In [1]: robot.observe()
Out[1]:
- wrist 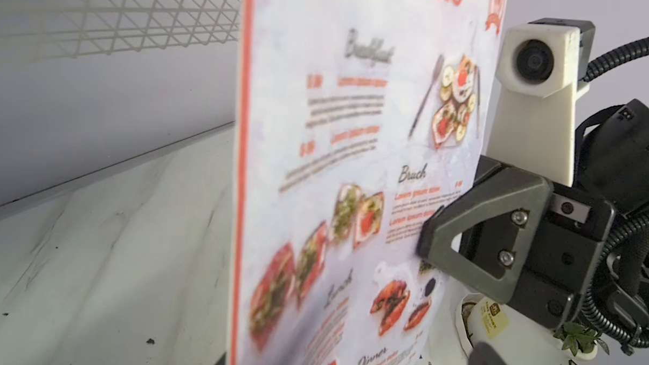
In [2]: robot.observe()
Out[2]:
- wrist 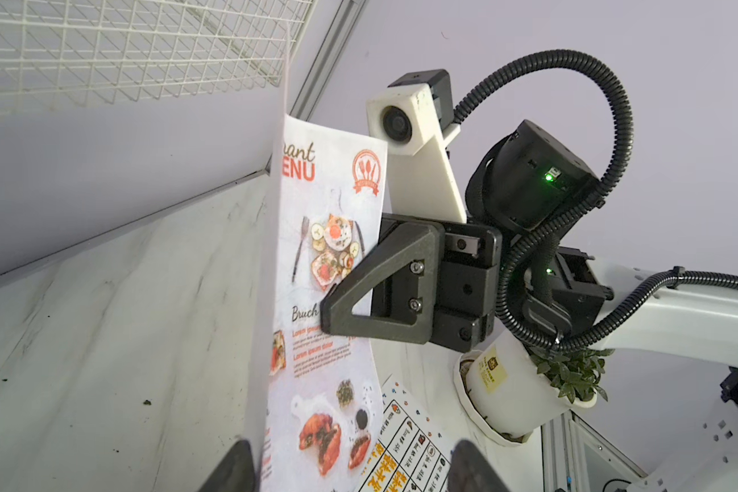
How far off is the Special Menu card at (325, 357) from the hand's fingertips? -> ~0.095 m
